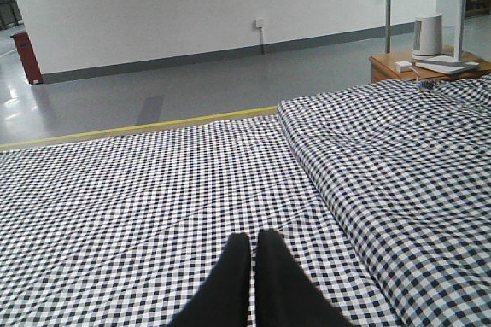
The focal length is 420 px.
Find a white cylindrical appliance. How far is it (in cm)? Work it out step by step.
Location: (427, 35)
Endpoints: (427, 16), (427, 56)
Apparent size = 56 − 16 = 40 px
True size ≈ 17.3 cm
Depth = focal length × true size ÷ apparent size = 420 × 17.3 ÷ 40 = 181.7 cm
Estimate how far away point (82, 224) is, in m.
1.003
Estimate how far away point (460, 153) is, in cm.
92.2
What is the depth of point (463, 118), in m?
1.078
